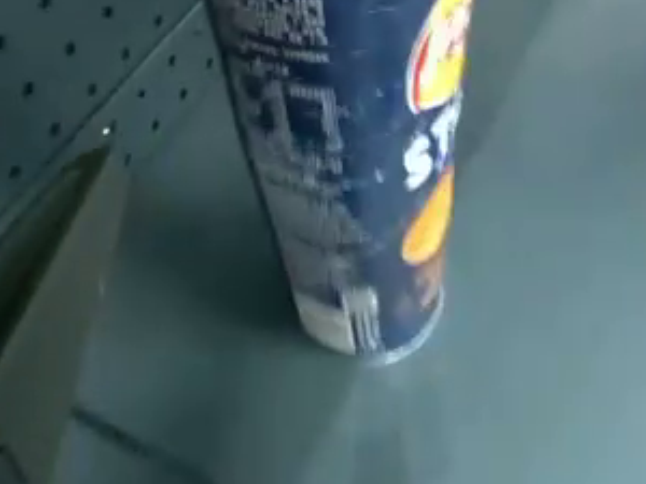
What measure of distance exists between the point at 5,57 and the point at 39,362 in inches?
9.07

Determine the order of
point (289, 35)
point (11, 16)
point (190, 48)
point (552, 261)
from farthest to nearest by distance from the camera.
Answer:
point (190, 48)
point (552, 261)
point (11, 16)
point (289, 35)

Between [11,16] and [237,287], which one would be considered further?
[237,287]

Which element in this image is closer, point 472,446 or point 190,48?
point 472,446

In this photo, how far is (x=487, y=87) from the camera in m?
0.382

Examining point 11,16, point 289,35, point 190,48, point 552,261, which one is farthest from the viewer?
point 190,48

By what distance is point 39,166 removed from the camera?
1.047ft

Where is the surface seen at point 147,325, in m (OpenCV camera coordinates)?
(-0.079, 0.038, 0.327)

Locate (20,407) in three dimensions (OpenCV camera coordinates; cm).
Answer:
(-3.5, 1.9, 8.6)

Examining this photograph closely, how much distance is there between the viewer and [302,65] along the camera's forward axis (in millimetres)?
159

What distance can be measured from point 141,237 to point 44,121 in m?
0.072

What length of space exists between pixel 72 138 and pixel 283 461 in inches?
6.77

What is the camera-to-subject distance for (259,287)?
0.330 metres

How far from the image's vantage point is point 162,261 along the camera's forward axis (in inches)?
13.51

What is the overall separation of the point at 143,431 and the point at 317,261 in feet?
0.395

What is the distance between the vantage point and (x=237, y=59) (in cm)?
16.9

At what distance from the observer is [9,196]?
0.312 meters

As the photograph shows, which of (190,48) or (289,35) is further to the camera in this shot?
(190,48)

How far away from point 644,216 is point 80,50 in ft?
0.879

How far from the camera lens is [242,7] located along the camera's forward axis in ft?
0.493

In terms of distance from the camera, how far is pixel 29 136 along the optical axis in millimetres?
309

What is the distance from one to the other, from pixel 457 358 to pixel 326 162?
0.144m

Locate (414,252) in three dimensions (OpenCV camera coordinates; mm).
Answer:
(31, 4, 240)
